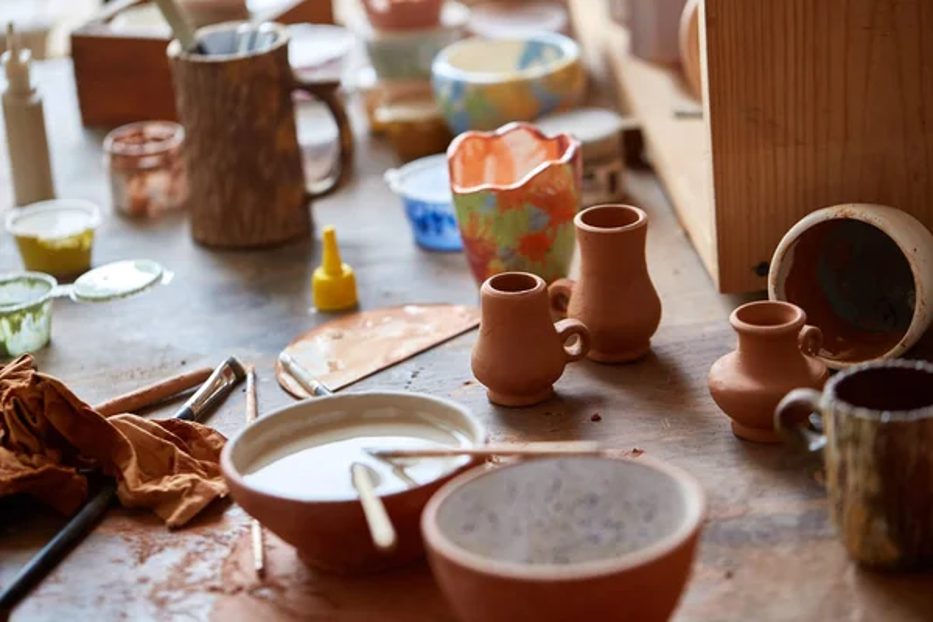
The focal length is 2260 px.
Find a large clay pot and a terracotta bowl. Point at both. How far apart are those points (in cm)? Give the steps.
Large clay pot: at (859, 280), depth ≈ 137.5 cm
Terracotta bowl: at (330, 507), depth ≈ 112.3 cm
Gap in the image plane ≈ 32.8 cm
Depth gap = 137.5 - 112.3 = 25.2 cm
Distance = √(gap in the image plane² + depth gap²) = √(32.8² + 25.2²) = 41.4 cm
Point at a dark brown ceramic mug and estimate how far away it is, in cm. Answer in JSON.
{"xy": [249, 137], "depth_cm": 154.8}
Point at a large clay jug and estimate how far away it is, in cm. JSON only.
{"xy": [611, 283], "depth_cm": 134.9}
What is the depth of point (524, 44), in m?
1.776
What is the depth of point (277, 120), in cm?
155.6
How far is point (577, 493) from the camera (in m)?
1.109
